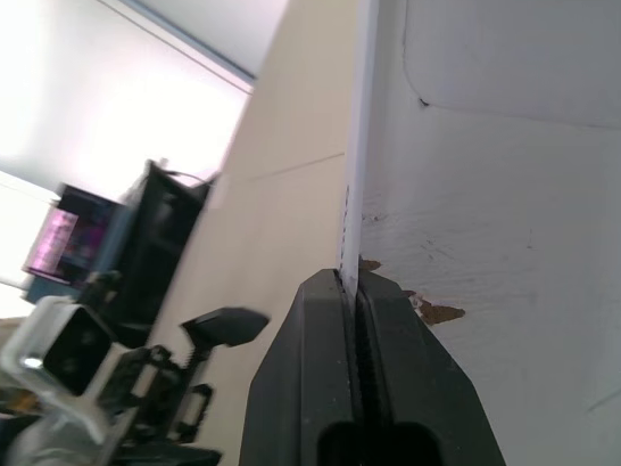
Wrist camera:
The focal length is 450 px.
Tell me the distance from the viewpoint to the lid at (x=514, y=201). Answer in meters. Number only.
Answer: 0.113
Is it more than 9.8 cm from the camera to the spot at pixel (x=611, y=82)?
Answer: Yes
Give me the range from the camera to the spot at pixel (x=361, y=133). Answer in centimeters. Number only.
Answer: 8.9
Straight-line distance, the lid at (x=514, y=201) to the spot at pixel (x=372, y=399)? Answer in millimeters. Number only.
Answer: 73
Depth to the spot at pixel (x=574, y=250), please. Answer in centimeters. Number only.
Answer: 11.3
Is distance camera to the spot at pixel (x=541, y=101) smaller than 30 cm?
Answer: Yes
